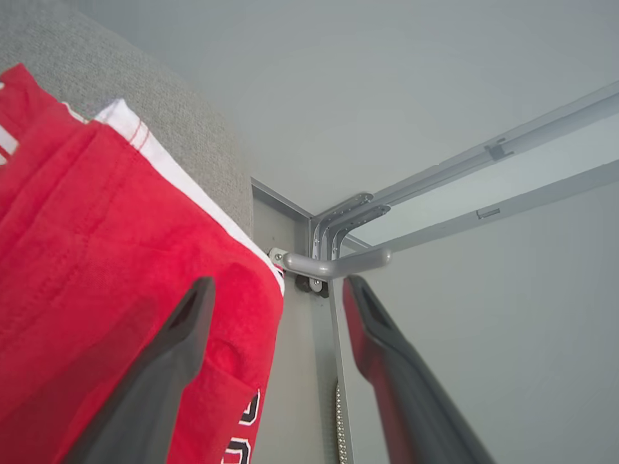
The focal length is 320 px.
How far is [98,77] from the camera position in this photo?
205mm

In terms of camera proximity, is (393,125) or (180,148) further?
(393,125)

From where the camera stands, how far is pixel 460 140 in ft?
2.146

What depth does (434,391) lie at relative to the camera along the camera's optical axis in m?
0.063

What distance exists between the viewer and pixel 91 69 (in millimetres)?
202

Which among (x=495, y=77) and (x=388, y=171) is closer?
(x=495, y=77)

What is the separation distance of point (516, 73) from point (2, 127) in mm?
653

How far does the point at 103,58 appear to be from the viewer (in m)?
0.214

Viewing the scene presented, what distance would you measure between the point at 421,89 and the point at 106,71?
1.611ft

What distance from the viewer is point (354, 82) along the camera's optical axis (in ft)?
1.773

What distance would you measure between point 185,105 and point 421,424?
28.7 cm

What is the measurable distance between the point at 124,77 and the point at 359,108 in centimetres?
43.6

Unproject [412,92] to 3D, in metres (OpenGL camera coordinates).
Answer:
(0.169, 0.231, -0.565)

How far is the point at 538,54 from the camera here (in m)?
0.517

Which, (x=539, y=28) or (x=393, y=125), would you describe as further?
(x=393, y=125)

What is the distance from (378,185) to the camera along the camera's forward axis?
2.502 ft

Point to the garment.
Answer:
[55,226]

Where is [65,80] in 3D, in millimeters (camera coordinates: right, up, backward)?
(-150, 94, -184)
